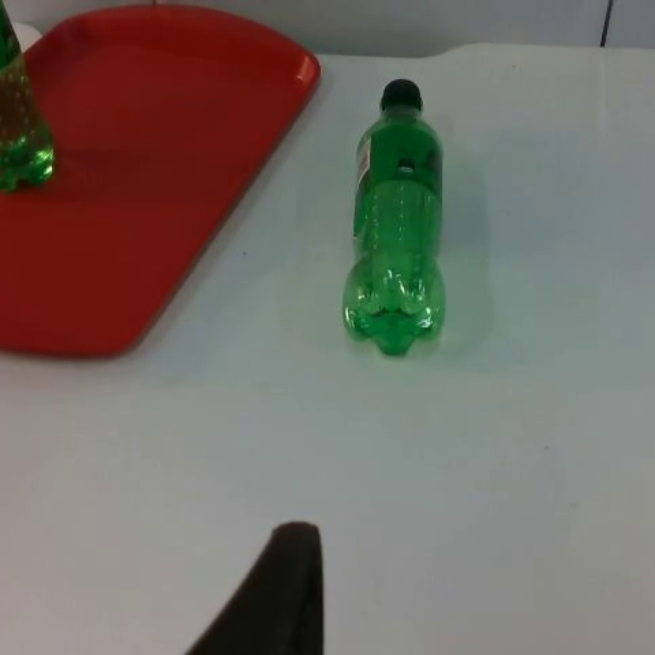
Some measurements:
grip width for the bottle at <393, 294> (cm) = 5.5
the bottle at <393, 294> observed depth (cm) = 47.5
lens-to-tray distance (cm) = 68.9
